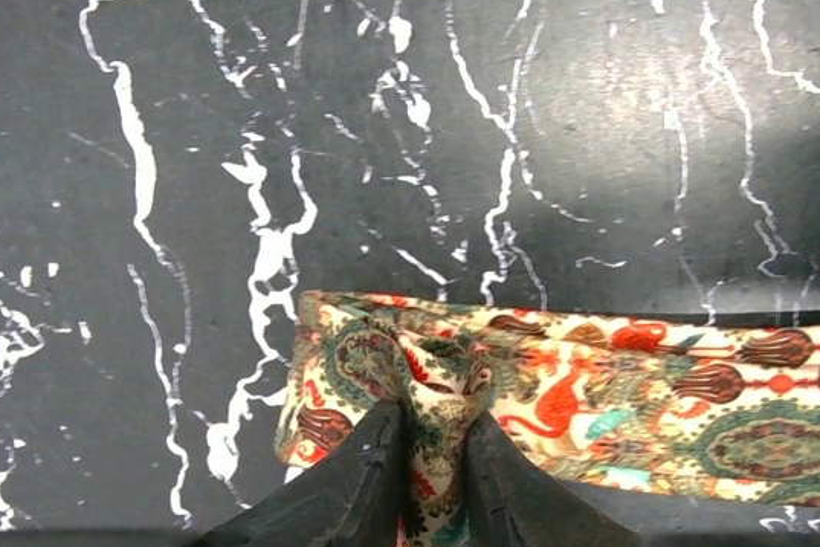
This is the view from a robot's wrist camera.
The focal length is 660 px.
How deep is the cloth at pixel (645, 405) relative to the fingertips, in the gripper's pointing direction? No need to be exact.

Estimated 2 cm.

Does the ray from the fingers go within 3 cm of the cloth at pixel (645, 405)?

No.

